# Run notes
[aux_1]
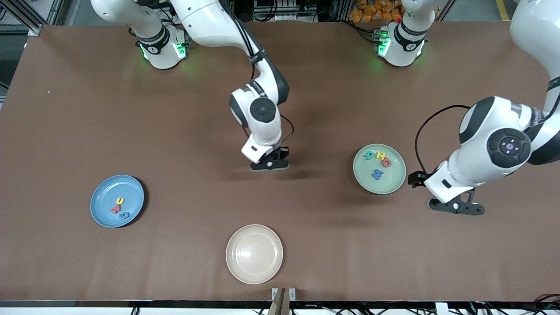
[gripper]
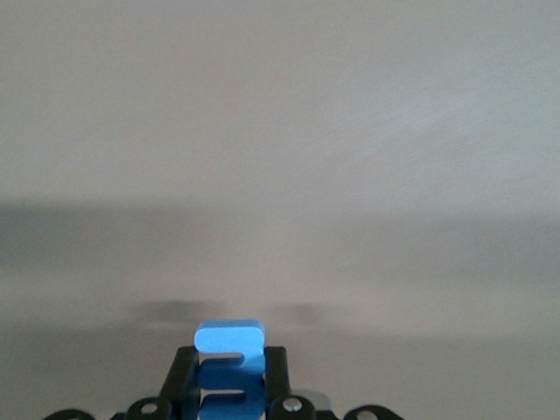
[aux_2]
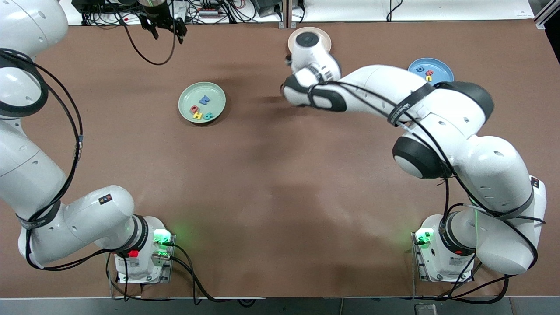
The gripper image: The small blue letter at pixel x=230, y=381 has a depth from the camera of 5.9in.
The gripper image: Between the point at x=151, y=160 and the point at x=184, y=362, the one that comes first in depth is the point at x=184, y=362.
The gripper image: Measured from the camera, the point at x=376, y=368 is 8.4in away.
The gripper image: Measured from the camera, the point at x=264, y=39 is 7.9in away.
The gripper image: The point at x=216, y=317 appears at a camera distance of 8.2in.
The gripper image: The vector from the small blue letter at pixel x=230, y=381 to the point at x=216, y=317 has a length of 2.4in.
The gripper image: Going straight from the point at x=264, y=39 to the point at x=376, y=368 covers 6.5in.
